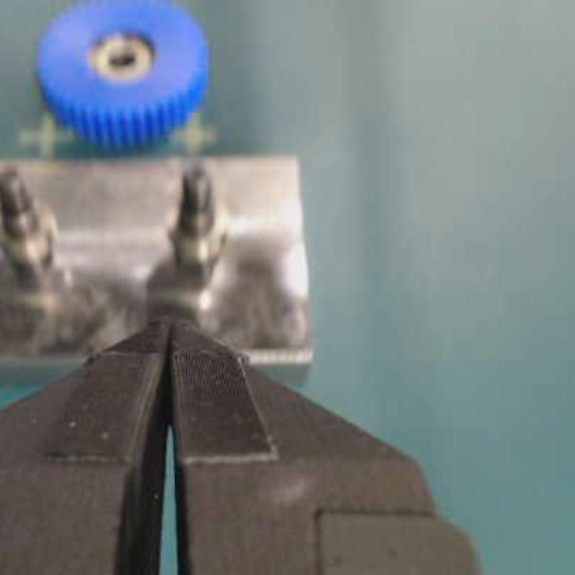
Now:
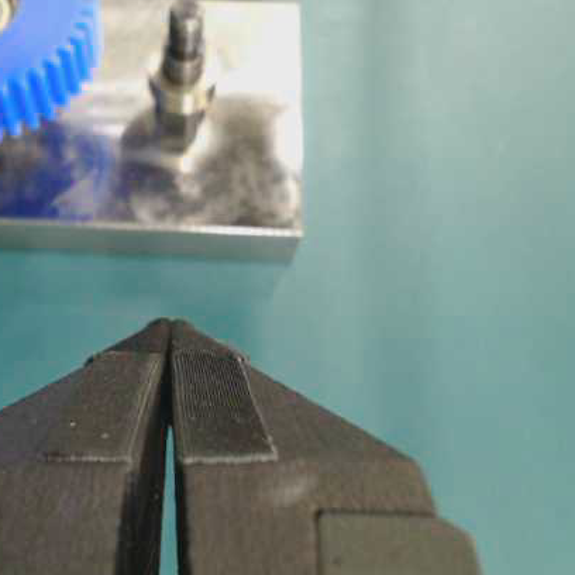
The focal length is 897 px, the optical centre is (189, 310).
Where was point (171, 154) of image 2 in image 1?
[191, 294]
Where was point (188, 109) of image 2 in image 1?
[203, 254]
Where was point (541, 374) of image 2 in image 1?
[543, 474]
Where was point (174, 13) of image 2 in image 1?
[185, 177]
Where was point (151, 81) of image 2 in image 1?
[170, 233]
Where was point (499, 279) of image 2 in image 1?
[496, 389]
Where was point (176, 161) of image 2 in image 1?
[196, 299]
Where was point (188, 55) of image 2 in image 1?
[200, 210]
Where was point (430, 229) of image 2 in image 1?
[429, 347]
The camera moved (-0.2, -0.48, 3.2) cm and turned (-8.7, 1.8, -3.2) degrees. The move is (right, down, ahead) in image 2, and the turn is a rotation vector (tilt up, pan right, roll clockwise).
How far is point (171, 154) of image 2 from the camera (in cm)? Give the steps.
In image 1: (191, 294)
Lens distortion: small
Without the rotation = (191, 294) rotated by (8.7, -1.8, 3.2) degrees = (167, 156)
Parallax in x = 167 - 171 = -4 px, too small to triangulate
Depth ≈ 28.6 cm
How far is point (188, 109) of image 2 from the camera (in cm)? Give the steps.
In image 1: (203, 254)
Lens distortion: small
Without the rotation = (203, 254) rotated by (8.7, -1.8, 3.2) degrees = (182, 115)
Parallax in x = 182 - 188 = -6 px, too small to triangulate
Depth ≈ 27.6 cm
